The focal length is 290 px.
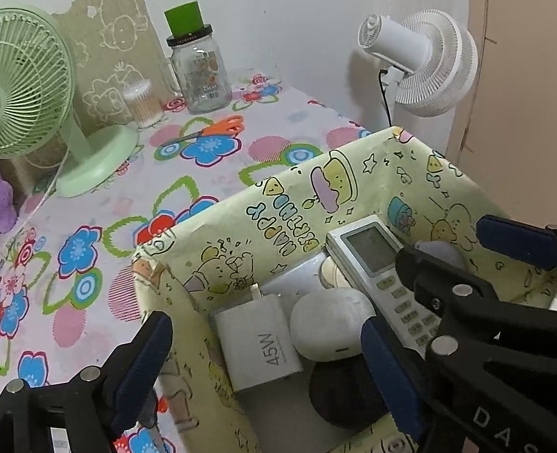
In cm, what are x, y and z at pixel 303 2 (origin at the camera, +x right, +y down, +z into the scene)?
(6.3, -50.1, 49.9)

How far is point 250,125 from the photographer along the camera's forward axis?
15.35 inches

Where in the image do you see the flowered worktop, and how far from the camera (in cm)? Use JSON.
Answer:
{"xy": [83, 211], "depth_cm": 33.7}

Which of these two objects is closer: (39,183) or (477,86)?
(39,183)

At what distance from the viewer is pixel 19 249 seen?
317 mm

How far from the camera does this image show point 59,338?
218 millimetres

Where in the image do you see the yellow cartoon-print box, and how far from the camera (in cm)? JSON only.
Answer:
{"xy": [290, 193], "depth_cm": 17.2}

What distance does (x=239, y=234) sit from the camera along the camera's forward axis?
0.555ft

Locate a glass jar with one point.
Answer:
(201, 71)

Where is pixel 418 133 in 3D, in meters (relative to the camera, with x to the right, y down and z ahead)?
(0.589, -0.392, 1.064)

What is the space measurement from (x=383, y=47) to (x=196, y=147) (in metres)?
0.448

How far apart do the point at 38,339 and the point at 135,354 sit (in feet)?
0.893

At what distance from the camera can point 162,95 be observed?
19.23 inches

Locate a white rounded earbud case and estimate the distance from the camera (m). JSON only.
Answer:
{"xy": [332, 324], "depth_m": 0.157}

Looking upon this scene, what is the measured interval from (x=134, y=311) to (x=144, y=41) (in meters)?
0.472

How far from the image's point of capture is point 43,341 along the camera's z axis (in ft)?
0.710

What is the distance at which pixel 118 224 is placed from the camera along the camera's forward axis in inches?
12.08

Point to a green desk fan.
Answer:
[8,85]

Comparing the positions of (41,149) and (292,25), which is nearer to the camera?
(41,149)

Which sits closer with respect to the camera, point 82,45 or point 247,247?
point 247,247

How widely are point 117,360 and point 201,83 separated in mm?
422

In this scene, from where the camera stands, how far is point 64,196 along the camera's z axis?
37.2 centimetres
